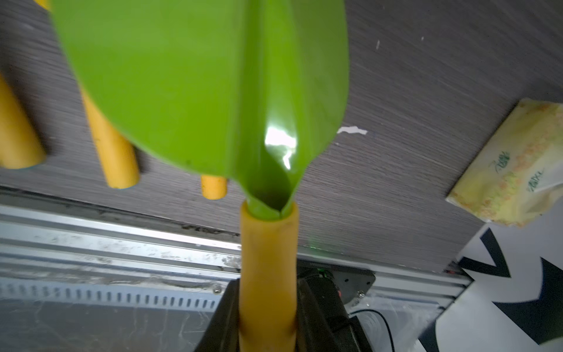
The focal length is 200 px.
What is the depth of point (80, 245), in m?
0.219
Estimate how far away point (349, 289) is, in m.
0.293
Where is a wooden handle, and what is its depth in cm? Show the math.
Pixel: (276, 314)
Endpoints: (241, 276), (296, 277)
Size in the image = √((296 - 241)² + (277 - 276)²) = 55 px
Physical size ≈ 1.9 cm
Distance = focal length · physical size / size in the image = 200 · 1.9 / 55 = 6.9 cm
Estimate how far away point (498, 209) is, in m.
0.212
